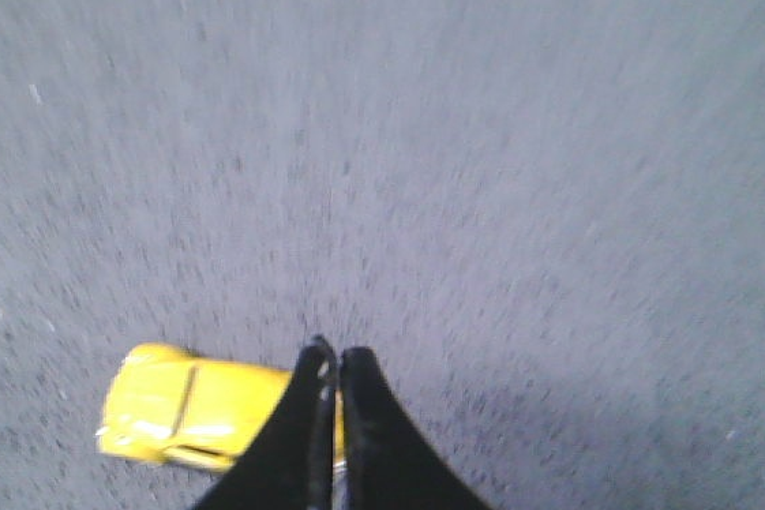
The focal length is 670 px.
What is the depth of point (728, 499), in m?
0.305
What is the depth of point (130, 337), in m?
0.318
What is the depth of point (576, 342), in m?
0.335
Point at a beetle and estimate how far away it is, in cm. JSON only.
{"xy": [190, 411], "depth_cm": 26.8}
